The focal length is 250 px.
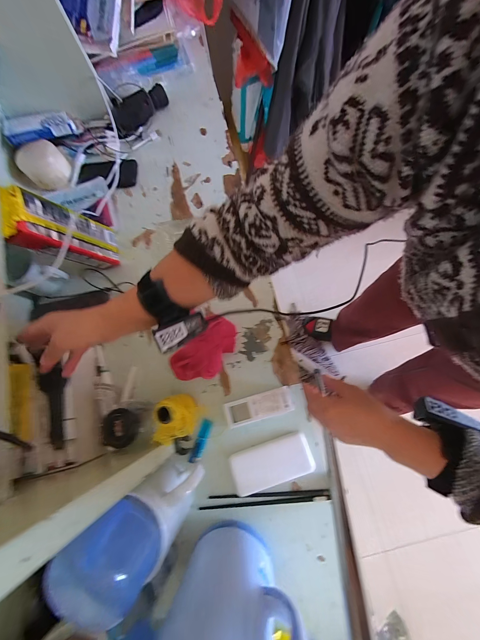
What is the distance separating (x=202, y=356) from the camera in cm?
44.3

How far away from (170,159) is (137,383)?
0.511 m

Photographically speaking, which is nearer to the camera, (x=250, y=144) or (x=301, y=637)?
(x=301, y=637)

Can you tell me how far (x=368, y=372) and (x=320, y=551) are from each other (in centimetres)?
81.2

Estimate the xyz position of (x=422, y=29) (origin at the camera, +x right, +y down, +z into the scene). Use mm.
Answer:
(98, -155, 136)

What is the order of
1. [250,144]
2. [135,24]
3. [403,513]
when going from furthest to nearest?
[250,144]
[403,513]
[135,24]

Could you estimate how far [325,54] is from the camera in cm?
81.9

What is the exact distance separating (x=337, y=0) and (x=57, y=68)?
0.786 m

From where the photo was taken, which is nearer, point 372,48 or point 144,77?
point 372,48

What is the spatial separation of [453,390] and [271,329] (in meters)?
0.496

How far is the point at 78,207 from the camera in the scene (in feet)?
1.857

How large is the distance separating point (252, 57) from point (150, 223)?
73.8 cm

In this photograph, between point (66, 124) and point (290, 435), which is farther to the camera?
point (66, 124)

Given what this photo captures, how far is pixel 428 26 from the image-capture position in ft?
0.440

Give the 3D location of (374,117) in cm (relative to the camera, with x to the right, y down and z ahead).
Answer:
(8.5, -12.7, 15.9)

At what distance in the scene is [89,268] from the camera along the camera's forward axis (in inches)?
20.45

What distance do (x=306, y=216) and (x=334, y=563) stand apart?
0.521 metres

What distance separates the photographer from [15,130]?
1.768ft

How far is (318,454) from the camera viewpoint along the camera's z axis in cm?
41.9

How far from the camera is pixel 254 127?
109.9 cm

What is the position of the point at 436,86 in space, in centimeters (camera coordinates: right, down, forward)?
(10.3, -12.1, 13.1)

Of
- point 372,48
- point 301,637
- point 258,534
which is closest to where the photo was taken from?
point 372,48

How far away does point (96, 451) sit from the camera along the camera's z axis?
1.350 feet
